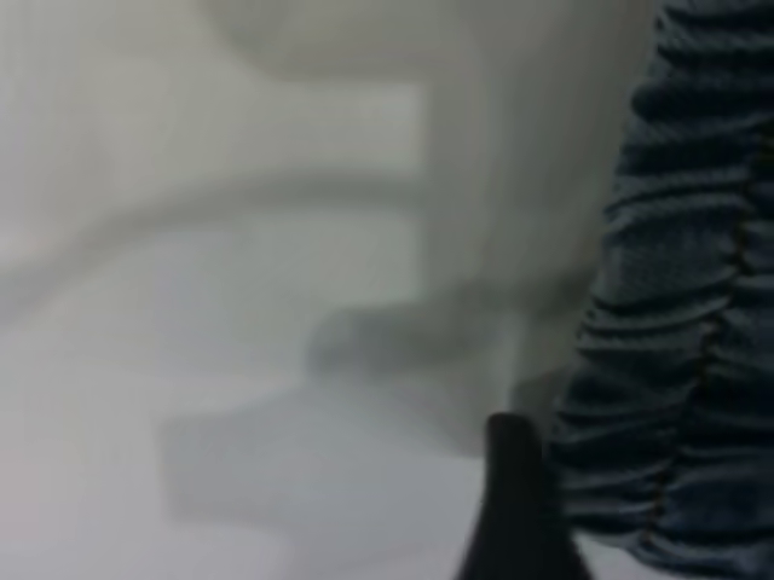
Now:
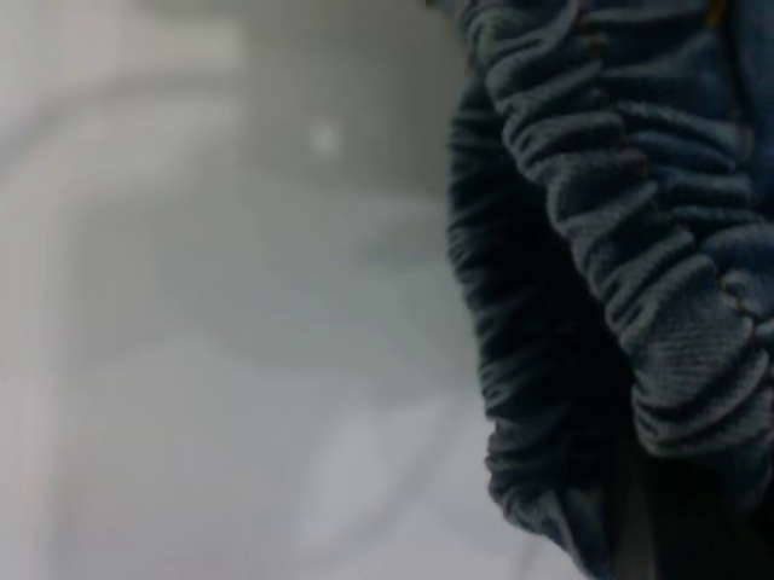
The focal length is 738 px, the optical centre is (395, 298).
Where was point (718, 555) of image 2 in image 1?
on the gripper
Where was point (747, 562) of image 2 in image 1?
on the gripper
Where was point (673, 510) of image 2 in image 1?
on the gripper
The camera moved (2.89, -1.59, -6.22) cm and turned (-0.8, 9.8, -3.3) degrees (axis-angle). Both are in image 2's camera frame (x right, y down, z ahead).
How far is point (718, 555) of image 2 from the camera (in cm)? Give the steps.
Same point in image 1: it moves with the camera, so can't triangulate
Depth by eye ≈ 8.4 cm
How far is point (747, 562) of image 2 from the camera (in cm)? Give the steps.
Same point in image 1: it moves with the camera, so can't triangulate
Depth by eye ≈ 8.4 cm
